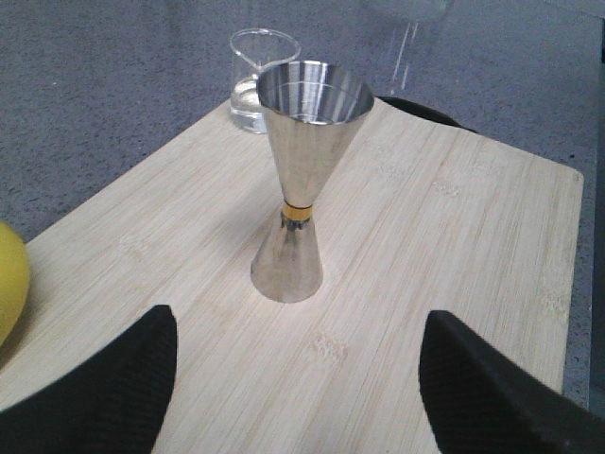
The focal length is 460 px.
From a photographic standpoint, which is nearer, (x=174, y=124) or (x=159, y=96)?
(x=174, y=124)

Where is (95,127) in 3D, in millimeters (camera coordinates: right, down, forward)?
(-162, -63, 366)

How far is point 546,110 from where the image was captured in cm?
47.4

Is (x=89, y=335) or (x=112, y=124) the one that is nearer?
(x=89, y=335)

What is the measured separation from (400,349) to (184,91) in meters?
0.30

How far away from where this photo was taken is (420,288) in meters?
0.27

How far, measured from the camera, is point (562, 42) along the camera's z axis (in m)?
0.61

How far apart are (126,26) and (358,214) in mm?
351

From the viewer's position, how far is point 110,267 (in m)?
0.25

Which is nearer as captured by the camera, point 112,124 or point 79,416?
point 79,416

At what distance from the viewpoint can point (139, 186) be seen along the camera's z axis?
0.30 meters

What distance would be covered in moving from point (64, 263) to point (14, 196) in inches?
3.54

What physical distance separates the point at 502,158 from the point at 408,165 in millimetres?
81

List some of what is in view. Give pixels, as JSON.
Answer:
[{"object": "beaker", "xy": [247, 93]}]

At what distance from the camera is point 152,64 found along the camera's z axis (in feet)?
1.46

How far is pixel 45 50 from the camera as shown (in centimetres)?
44.0

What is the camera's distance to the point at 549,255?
29.6 cm

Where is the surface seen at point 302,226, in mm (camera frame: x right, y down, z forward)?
(0, 9, 228)
